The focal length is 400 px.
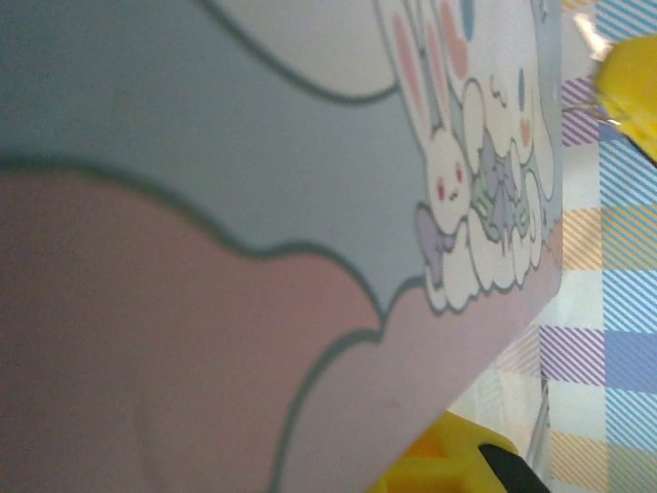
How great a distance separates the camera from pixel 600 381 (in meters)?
0.58

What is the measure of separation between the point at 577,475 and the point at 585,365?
0.19m

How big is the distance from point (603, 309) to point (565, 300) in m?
0.05

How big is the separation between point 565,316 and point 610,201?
176mm

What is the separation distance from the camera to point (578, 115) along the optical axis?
0.54 metres

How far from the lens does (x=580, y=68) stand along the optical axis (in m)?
0.53

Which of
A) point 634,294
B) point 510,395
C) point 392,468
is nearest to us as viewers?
point 392,468

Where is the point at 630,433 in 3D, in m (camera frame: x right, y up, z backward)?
(0.443, -0.267, -0.574)

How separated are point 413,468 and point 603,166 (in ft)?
2.03

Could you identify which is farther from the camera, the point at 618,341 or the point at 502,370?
the point at 618,341

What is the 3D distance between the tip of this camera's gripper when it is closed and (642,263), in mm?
611

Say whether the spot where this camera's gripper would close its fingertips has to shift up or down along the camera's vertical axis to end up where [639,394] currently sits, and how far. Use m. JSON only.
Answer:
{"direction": "down", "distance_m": 0.171}

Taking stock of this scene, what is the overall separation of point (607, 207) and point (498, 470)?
0.61 metres

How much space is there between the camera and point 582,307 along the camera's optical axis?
0.58 metres

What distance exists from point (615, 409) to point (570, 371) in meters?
0.07

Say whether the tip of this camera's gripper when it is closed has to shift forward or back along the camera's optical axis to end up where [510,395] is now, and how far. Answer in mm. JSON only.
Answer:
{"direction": "forward", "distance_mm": 313}

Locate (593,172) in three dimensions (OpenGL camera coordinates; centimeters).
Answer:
(37.0, 10.3, -54.4)

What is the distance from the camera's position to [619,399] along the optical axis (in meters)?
0.57

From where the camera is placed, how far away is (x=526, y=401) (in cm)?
47.4

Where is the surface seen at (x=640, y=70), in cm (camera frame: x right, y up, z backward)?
(10.3, 5.8, -12.9)

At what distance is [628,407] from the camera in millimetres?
569

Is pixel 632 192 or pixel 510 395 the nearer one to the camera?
pixel 510 395

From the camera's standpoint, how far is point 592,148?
540 millimetres

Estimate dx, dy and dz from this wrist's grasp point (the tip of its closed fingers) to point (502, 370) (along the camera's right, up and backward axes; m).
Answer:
(0.169, -0.080, -0.286)

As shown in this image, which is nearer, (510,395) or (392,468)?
(392,468)

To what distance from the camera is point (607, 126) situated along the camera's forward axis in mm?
526

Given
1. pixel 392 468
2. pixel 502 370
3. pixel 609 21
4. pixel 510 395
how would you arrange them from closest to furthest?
1. pixel 392 468
2. pixel 502 370
3. pixel 510 395
4. pixel 609 21
